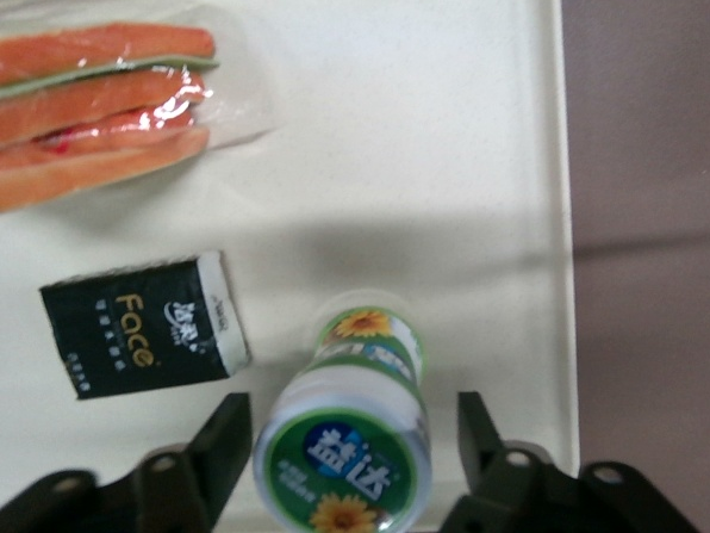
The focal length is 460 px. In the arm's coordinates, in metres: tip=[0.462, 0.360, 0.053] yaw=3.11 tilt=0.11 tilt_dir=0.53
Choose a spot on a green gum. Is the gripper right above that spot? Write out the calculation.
Green gum: at (347, 439)
Spot straight below the gripper: (357, 405)
Offset right in the picture ≈ 0.001 m
Offset up in the picture ≈ 0.003 m
Picture right, in the arm's axes = (cos(yaw), sin(yaw)) = (cos(3.11), sin(3.11)) = (-1.000, 0.032)
Picture up, in the arm's axes = (-sin(yaw), cos(yaw)) = (-0.032, -1.000)
Move = offset right × picture right + offset up × picture up = 0.001 × (-1.000, 0.032) + 0.003 × (-0.032, -1.000) = (-0.001, -0.003) m
Target = tip + move = (0.462, 0.360) + (-0.001, -0.003) = (0.461, 0.357) m
Length of the move = √((-0.001)² + (-0.003)²) = 0.003 m
Lined up (within 0.02 m)? 0.003 < 0.02, so yes
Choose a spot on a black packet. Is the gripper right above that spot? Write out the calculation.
Black packet: at (144, 324)
Spot straight below the gripper: (357, 405)
Offset right in the picture ≈ -0.093 m
Offset up in the picture ≈ 0.017 m
Picture right, in the arm's axes = (cos(yaw), sin(yaw)) = (cos(3.11), sin(3.11)) = (-1.000, 0.032)
Picture up, in the arm's axes = (-sin(yaw), cos(yaw)) = (-0.032, -1.000)
Move = offset right × picture right + offset up × picture up = -0.093 × (-1.000, 0.032) + 0.017 × (-0.032, -1.000) = (0.092, -0.020) m
Target = tip + move = (0.462, 0.360) + (0.092, -0.020) = (0.554, 0.340) m
Length of the move = √(0.092² + (-0.020)²) = 0.094 m
Lined up (within 0.02 m)? 0.094 ≥ 0.02, so no
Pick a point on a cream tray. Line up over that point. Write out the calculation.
Cream tray: at (417, 140)
Spot straight below the gripper: (357, 405)
Offset right in the picture ≈ 0.019 m
Offset up in the picture ≈ 0.090 m
Picture right, in the arm's axes = (cos(yaw), sin(yaw)) = (cos(3.11), sin(3.11)) = (-1.000, 0.032)
Picture up, in the arm's axes = (-sin(yaw), cos(yaw)) = (-0.032, -1.000)
Move = offset right × picture right + offset up × picture up = 0.019 × (-1.000, 0.032) + 0.090 × (-0.032, -1.000) = (-0.022, -0.089) m
Target = tip + move = (0.462, 0.360) + (-0.022, -0.089) = (0.440, 0.271) m
Length of the move = √((-0.022)² + (-0.089)²) = 0.092 m
Lined up to begin with (within 0.02 m)? 0.092 ≥ 0.02, so no
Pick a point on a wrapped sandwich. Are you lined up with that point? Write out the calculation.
Wrapped sandwich: at (101, 104)
Spot straight below the gripper: (357, 405)
Offset right in the picture ≈ -0.081 m
Offset up in the picture ≈ 0.101 m
Picture right, in the arm's axes = (cos(yaw), sin(yaw)) = (cos(3.11), sin(3.11)) = (-1.000, 0.032)
Picture up, in the arm's axes = (-sin(yaw), cos(yaw)) = (-0.032, -1.000)
Move = offset right × picture right + offset up × picture up = -0.081 × (-1.000, 0.032) + 0.101 × (-0.032, -1.000) = (0.078, -0.104) m
Target = tip + move = (0.462, 0.360) + (0.078, -0.104) = (0.540, 0.256) m
Length of the move = √(0.078² + (-0.104)²) = 0.130 m
Lined up (within 0.02 m)? 0.130 ≥ 0.02, so no
